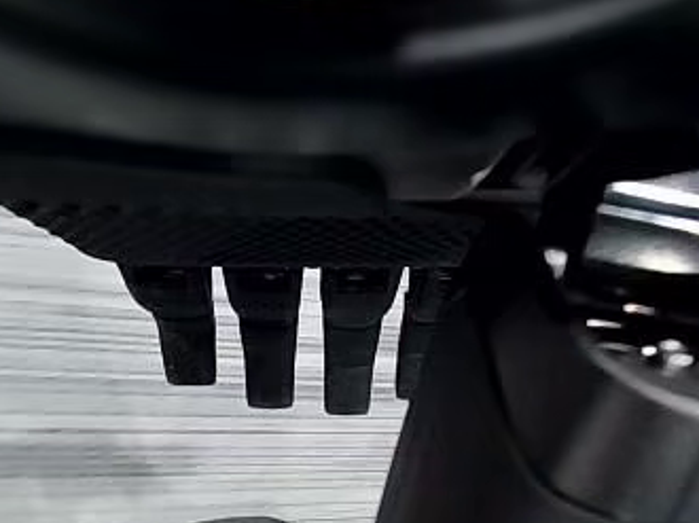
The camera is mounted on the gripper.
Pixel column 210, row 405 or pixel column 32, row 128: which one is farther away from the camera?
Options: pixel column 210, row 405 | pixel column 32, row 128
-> pixel column 210, row 405
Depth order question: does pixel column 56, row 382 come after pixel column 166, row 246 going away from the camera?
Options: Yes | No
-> Yes
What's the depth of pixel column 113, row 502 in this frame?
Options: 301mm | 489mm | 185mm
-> 489mm
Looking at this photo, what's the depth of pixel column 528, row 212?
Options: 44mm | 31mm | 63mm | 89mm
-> 63mm
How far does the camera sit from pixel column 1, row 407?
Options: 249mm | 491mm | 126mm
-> 491mm
